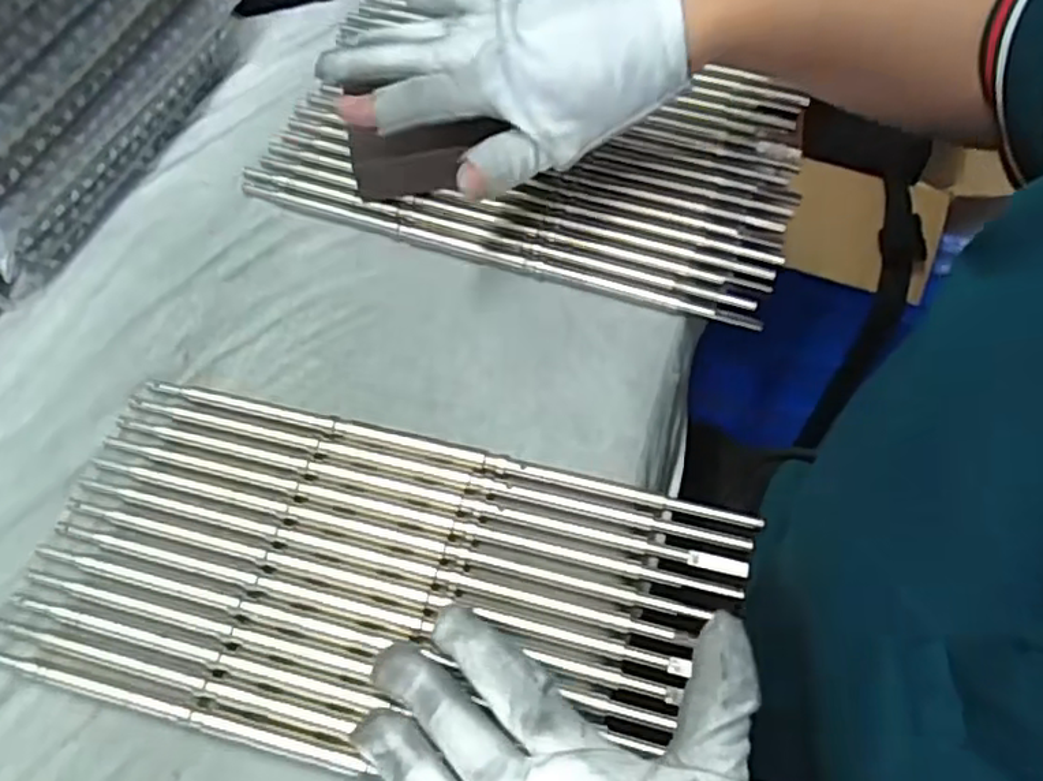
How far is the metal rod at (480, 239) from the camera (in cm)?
39.1
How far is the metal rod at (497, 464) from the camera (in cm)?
33.7
